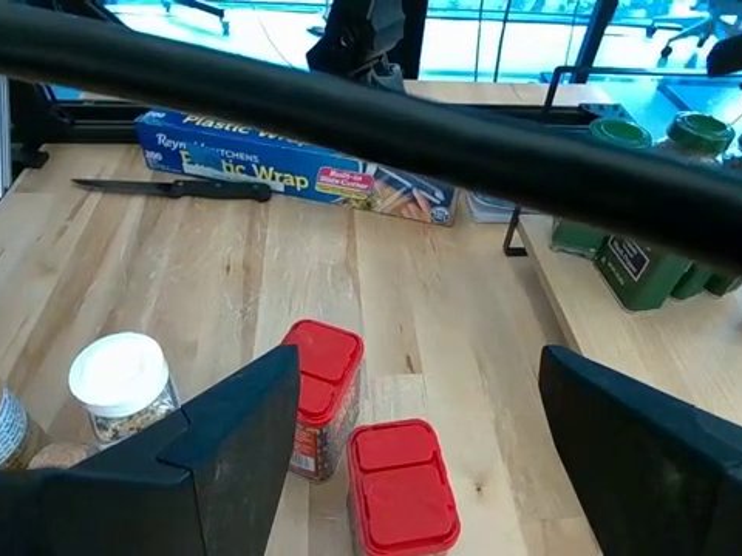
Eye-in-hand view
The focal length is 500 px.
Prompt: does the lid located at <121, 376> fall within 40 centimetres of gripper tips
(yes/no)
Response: yes

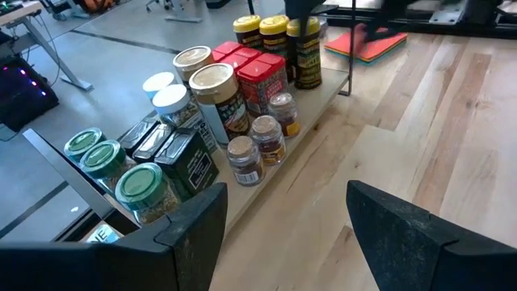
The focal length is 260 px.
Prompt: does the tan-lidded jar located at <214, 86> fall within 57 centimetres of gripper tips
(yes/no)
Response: yes

